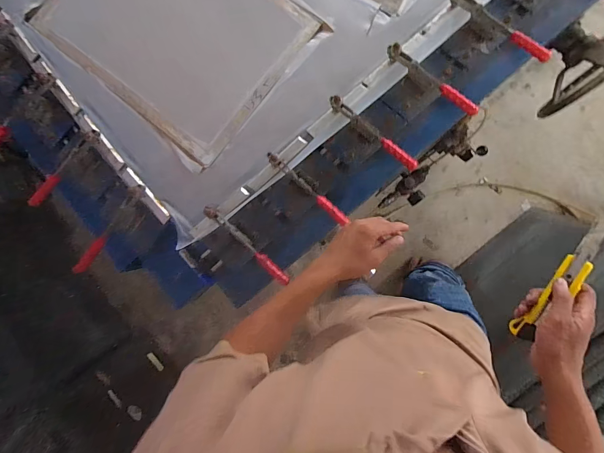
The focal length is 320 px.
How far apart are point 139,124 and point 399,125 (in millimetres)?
587

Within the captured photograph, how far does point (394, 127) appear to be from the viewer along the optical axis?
674 millimetres

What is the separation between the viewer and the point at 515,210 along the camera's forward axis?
133.6cm

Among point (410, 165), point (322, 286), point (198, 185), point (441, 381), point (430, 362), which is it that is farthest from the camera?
point (198, 185)

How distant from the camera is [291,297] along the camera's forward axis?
0.47 m

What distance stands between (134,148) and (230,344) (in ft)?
1.73

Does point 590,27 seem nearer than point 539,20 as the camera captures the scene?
No

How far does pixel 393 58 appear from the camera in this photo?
0.62 meters

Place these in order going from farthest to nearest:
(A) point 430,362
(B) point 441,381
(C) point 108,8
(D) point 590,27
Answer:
(D) point 590,27
(C) point 108,8
(A) point 430,362
(B) point 441,381

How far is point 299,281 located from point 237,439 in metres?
0.23

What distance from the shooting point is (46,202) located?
658 millimetres

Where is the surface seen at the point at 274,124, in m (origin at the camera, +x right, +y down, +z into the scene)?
(-0.060, -0.230, 0.703)

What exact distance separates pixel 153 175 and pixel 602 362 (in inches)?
48.00

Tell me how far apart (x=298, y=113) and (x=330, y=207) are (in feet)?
0.79

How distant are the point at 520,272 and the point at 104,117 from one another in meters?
1.35

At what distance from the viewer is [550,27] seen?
0.66m

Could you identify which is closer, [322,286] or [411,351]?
[411,351]

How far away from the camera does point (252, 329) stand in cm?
45.3

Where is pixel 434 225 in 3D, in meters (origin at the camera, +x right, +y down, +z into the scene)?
(0.568, -0.008, 1.372)

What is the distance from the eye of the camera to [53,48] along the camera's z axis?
2.473 ft

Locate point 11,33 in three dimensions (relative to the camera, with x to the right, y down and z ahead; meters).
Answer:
(-0.699, -0.465, 0.749)

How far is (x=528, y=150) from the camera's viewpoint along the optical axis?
4.392 feet

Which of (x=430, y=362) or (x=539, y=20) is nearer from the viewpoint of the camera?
(x=430, y=362)
